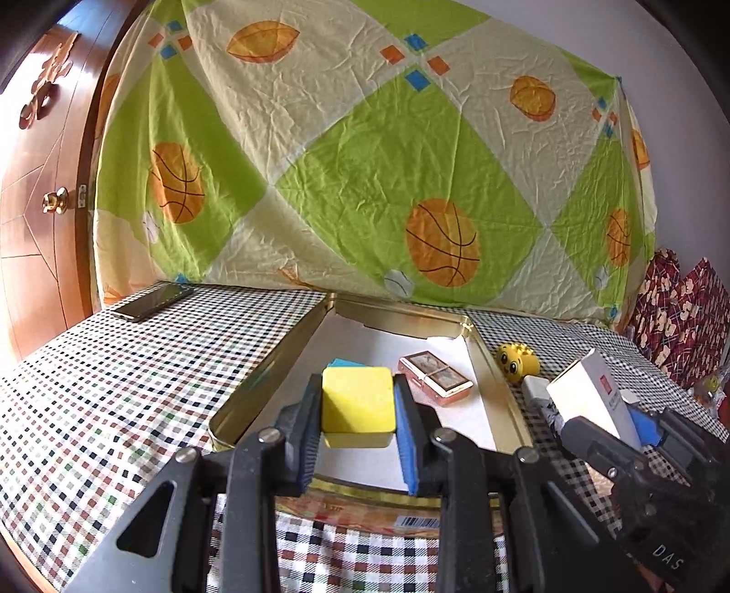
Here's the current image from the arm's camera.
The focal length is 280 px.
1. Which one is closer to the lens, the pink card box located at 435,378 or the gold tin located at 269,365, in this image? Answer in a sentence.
The gold tin is closer.
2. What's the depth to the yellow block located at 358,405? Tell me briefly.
Somewhere near 104 millimetres.
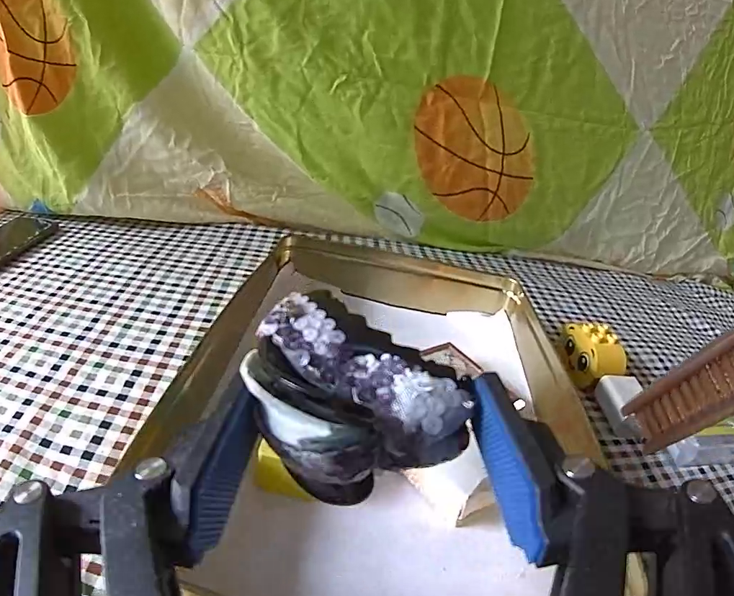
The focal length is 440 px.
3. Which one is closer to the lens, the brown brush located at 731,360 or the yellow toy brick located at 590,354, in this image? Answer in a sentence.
The brown brush is closer.
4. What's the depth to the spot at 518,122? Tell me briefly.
Somewhere near 441 millimetres.
